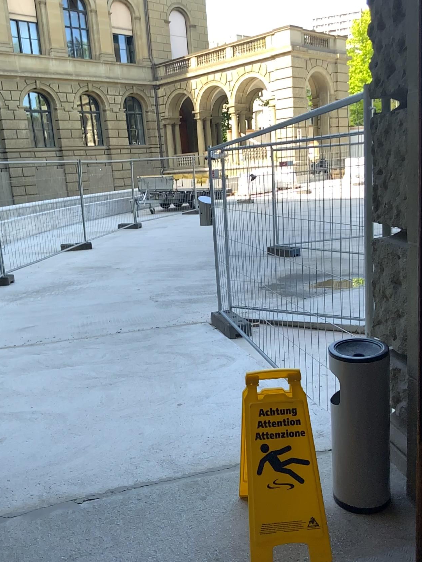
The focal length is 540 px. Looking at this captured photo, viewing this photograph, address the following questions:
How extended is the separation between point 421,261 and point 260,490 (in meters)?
0.95

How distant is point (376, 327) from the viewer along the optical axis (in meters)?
2.46

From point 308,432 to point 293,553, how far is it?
16.1 inches

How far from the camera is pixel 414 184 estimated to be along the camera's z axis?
4.88 ft

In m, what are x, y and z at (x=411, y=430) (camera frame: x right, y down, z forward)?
(0.59, 0.44, 1.59)

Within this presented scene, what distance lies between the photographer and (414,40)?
140 centimetres

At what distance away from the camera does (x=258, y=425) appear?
6.19 ft

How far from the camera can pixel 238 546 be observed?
1901mm

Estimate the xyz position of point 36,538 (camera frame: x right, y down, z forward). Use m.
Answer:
(-0.66, 0.97, 2.03)

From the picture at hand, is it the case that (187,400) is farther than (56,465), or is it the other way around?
(187,400)

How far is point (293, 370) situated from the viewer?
6.28 feet

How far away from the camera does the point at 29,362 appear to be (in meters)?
4.75

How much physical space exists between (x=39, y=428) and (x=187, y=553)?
155cm

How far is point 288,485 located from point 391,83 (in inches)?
57.0

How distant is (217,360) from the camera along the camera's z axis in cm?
428

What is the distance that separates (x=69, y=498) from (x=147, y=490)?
0.33 m

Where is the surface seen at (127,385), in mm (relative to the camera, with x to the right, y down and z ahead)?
(-598, 745, 3826)

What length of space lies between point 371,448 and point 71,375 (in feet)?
9.24

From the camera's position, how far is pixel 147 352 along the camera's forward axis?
4.76 metres
